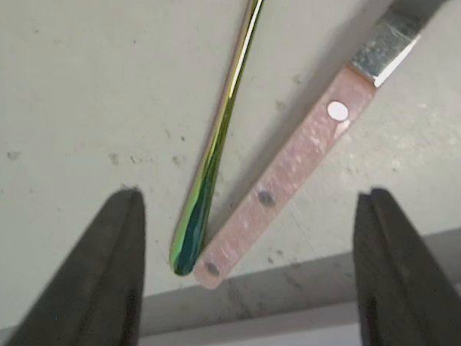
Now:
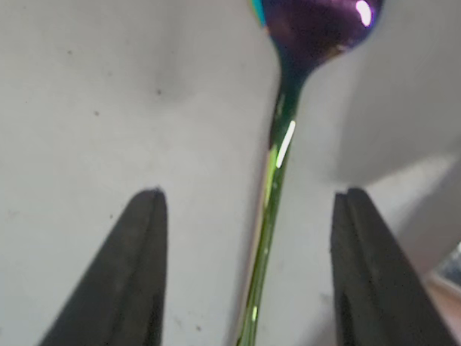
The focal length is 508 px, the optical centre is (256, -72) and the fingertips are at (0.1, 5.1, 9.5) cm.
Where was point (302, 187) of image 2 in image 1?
[275, 13]
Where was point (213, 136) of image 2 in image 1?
out of view
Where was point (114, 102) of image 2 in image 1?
out of view
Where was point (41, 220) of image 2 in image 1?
[77, 48]
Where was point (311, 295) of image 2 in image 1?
[272, 103]
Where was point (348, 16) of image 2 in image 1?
out of view
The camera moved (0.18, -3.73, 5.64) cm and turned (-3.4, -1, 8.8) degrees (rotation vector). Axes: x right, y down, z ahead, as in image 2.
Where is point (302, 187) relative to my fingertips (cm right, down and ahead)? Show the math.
Same point in image 1: (275, 13)
Lens distortion: small
Without the rotation = (275, 13) rotated by (3.4, 1, -8.8) degrees = (294, -22)
Shift in y = -22 - 187 = -209 px
Pixels from centre = -22 - (-72) = 50 px
Depth = (focal length * move down - pixels from centre * move ahead) / shift = (508 * (-3.73) - 50 * 5.64) / (-209) = (-1894.84 - 282) / (-209) = -2176.84 / (-209) = 10.4 cm
Right of the camera ~ 0.9 cm
Down from the camera ~ 5.0 cm
Offset = (right, down, depth) - fingertips = (0.9, 5.0, 10.4) - (0.1, 5.1, 9.5) = (0.8, -0.1, 0.9) cm
Between the fingers? maybe
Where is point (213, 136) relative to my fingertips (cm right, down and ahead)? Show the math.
Same point in image 1: out of view, so can't triangulate
Estimated depth ~ 11.2 cm
Right of the camera ~ -1.0 cm
Down from the camera ~ 4.3 cm
Offset = (right, down, depth) - fingertips = (-1.0, 4.3, 11.2) - (0.1, 5.1, 9.5) = (-1.1, -0.8, 1.7) cm
Between the fingers? no
